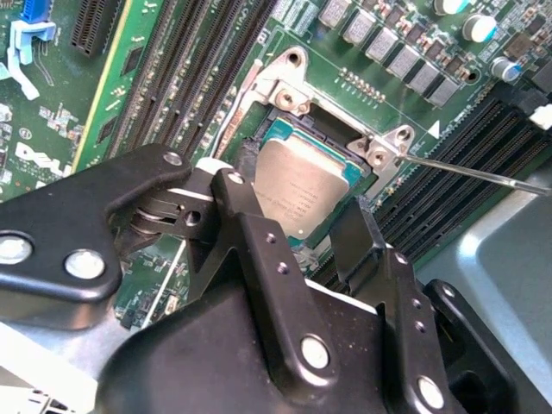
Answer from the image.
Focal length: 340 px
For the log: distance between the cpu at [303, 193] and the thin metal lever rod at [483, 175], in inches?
2.8 inches
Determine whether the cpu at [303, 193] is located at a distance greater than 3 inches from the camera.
yes
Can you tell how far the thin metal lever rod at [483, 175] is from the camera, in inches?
4.1 inches
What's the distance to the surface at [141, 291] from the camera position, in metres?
0.202 metres
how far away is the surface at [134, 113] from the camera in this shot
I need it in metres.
0.137 metres
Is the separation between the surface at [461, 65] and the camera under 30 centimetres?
yes
